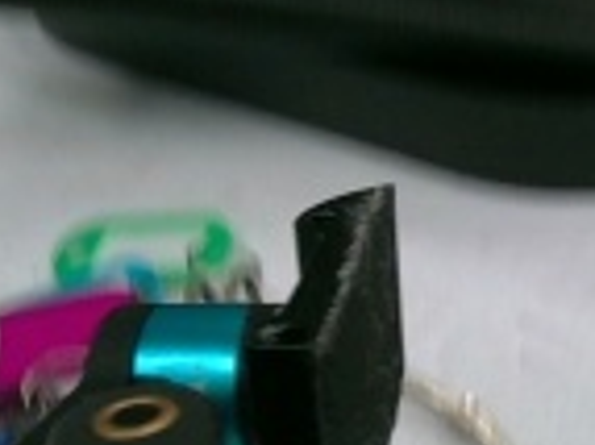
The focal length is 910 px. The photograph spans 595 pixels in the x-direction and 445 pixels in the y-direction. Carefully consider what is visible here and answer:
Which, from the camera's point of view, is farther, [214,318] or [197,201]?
[197,201]

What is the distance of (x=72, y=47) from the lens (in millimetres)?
326

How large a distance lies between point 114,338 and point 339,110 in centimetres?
16.6

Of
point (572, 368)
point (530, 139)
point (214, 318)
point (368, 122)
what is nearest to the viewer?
point (214, 318)

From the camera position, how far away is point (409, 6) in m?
0.224

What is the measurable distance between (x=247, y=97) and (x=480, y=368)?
4.76 inches

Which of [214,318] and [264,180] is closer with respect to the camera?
[214,318]

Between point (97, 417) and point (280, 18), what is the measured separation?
0.170 metres

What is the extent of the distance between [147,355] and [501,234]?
14.6cm

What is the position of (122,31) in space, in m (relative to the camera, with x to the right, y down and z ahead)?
(-0.050, -0.057, 0.297)

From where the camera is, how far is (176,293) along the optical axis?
0.225 meters

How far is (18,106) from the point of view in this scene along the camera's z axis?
314mm

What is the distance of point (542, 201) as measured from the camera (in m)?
0.225

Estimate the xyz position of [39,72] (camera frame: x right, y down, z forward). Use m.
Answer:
(-0.081, -0.048, 0.328)

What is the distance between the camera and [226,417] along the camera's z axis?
3.28 inches

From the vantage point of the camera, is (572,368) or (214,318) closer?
(214,318)

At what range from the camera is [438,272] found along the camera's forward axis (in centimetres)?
21.5

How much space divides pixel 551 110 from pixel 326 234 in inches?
4.83

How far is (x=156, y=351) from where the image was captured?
0.290ft

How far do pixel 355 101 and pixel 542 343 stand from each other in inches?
3.40

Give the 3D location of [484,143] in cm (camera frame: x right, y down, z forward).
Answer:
(4.6, -2.0, 22.3)

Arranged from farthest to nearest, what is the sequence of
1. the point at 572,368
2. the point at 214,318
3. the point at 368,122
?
1. the point at 368,122
2. the point at 572,368
3. the point at 214,318

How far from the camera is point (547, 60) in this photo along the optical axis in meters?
0.213
